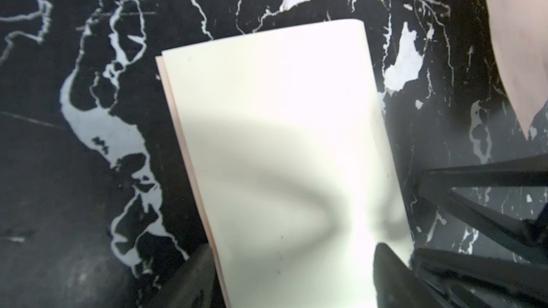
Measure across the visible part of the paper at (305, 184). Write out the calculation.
True size ≈ 10.4 cm
Edge pixels: (198, 209), (393, 165)
Apparent size = √((393 − 198)² + (209 − 165)²) = 200 px
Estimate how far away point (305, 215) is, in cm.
11.3
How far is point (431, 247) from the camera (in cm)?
14.7
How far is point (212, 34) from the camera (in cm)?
10.0
